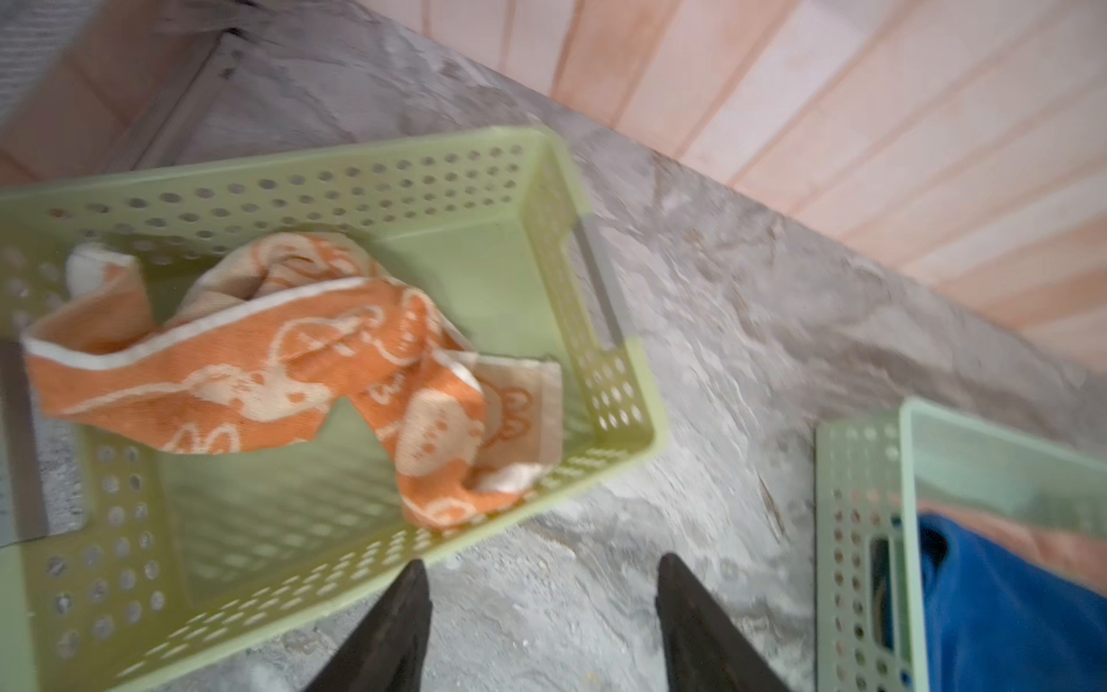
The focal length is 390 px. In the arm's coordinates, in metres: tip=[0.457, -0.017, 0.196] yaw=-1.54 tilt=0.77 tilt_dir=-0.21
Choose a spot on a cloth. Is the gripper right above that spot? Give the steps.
Cloth: at (297, 327)
Spot straight below the gripper: (490, 527)
Gap right in the image ≈ -0.106 m
Gap up in the image ≈ 0.096 m
Image right, in the arm's axes = (cos(yaw), sin(yaw)) = (cos(-1.54), sin(-1.54)) = (0.031, -1.000)
Image up, in the arm's axes = (-sin(yaw), cos(yaw)) = (1.000, 0.031)
Move = gap right · image right + gap up · image up = -0.106 · (0.031, -1.000) + 0.096 · (1.000, 0.031) = (0.093, 0.109) m
Goal = tip + move = (0.457, -0.017) + (0.093, 0.109) = (0.550, 0.092) m
Length of the move = √(0.093² + 0.109²) = 0.143 m
Lined up (within 0.02 m)? 0.143 ≥ 0.02, so no
